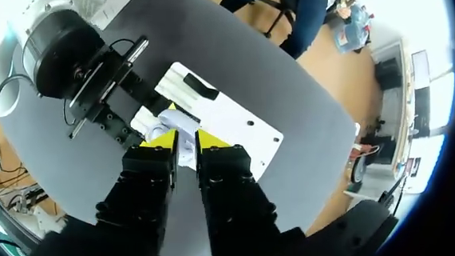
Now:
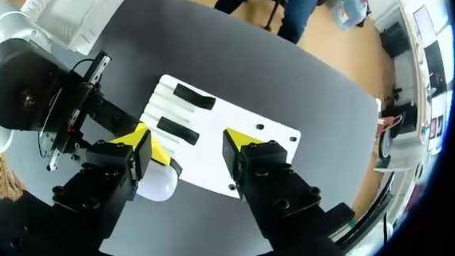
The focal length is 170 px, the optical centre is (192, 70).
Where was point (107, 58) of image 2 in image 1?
[146, 43]
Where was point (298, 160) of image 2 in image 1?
[277, 158]
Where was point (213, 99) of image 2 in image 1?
[216, 92]
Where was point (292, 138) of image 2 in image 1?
[275, 138]
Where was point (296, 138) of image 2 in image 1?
[279, 140]
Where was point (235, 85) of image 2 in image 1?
[236, 83]
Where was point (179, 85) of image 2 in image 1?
[189, 74]
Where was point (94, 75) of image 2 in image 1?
[133, 56]
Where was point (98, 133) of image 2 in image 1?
hidden
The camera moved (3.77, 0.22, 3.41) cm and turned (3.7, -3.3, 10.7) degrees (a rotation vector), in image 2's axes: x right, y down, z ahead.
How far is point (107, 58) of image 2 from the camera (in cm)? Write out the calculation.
In image 1: (146, 43)
Lens distortion: too large to triangulate
Estimated depth ≈ 14.5 cm
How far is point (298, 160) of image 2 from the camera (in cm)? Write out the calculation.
In image 1: (277, 158)
Lens distortion: too large to triangulate
Estimated depth ≈ 25.8 cm
